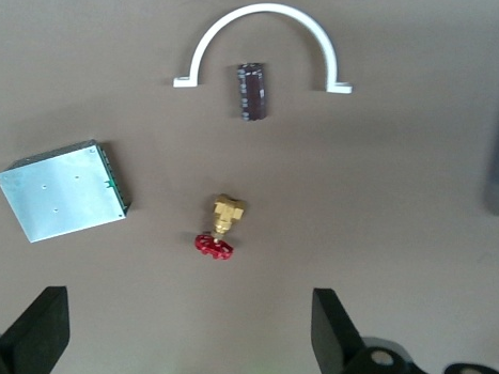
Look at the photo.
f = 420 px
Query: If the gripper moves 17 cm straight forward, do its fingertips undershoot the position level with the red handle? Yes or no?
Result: yes
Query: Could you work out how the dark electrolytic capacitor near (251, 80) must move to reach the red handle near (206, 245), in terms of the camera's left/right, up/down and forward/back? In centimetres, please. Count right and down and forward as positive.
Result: (-5.1, 19.6, 6.4)
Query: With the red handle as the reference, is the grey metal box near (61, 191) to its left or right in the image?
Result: left
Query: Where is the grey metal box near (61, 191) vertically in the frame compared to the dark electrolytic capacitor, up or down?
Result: down
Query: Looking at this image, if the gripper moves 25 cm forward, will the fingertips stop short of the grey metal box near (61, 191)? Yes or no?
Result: yes
